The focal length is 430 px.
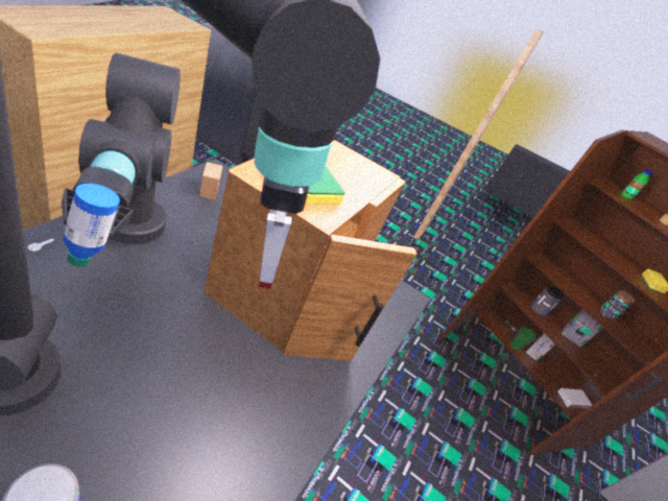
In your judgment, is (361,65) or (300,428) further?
(300,428)

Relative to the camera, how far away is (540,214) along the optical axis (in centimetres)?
177.5

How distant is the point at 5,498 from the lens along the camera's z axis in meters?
0.43

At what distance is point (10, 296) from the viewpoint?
480 mm

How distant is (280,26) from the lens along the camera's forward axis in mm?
298

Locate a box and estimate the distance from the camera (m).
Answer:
(211, 181), 1.083 m

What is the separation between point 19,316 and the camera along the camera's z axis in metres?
0.51

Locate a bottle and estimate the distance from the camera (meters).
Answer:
(89, 222), 0.538 meters

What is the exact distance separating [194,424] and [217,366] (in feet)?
0.37

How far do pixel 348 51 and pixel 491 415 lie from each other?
6.634 feet

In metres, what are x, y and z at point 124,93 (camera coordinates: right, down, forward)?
(-0.383, -0.288, 0.757)

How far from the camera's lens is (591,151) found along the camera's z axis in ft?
5.31

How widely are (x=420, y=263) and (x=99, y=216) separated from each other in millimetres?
2337

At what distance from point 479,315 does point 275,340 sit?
6.315 feet

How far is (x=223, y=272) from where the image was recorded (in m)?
0.81

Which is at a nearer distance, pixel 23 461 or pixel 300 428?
pixel 23 461

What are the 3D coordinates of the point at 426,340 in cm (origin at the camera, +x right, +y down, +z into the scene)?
(45.7, 45.4, 222.2)

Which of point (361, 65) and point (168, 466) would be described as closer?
point (361, 65)

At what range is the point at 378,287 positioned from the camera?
0.73 meters
